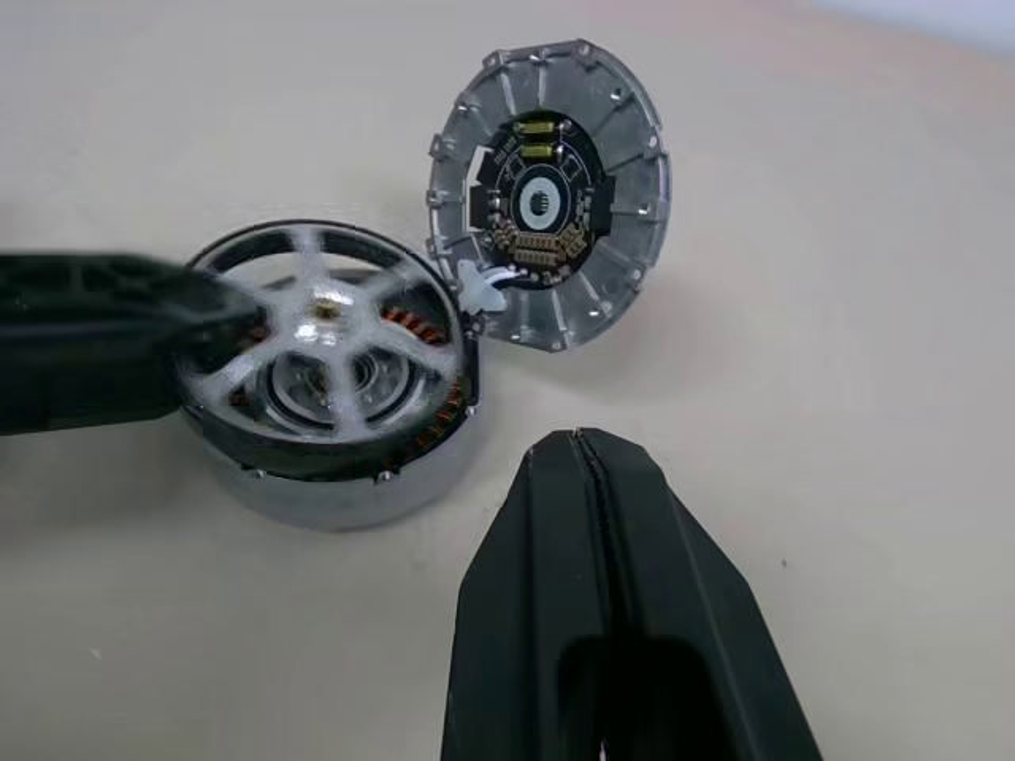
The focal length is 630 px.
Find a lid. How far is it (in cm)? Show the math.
Position in the image: (547, 197)
Opposite edges: (544, 44), (553, 350)
Size in pixels = sqrt((553 - 544)^2 + (350 - 44)^2) = 306 px
True size: about 8.9 cm
Depth = focal length * true size / size in pixels = 630 * 8.9 / 306 = 18.3 cm
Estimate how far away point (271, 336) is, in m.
0.18
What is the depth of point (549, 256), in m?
0.19
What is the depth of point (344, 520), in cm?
18.2
